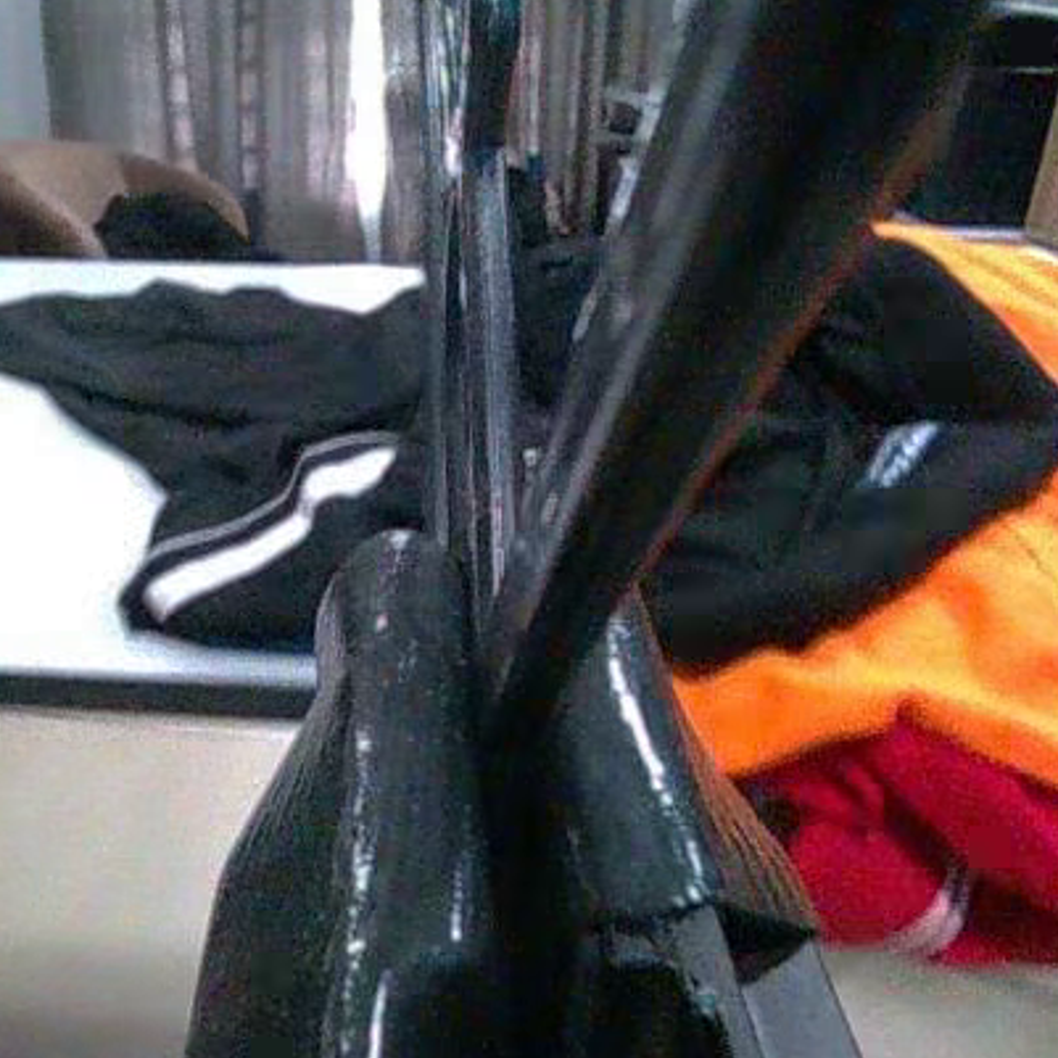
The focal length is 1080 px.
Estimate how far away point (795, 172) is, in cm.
7.0
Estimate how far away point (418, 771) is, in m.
0.063
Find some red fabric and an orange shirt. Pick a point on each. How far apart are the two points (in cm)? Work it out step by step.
Red fabric: pixel (932, 853), depth ≈ 26.4 cm
Orange shirt: pixel (1054, 647), depth ≈ 28.0 cm
Gap in the image plane ≈ 6.3 cm
Depth gap = 28.0 - 26.4 = 1.6 cm
Total distance = sqrt(gap in the image plane^2 + depth gap^2) = sqrt(6.3^2 + 1.6^2) = 6.5 cm
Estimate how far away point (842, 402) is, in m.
0.393
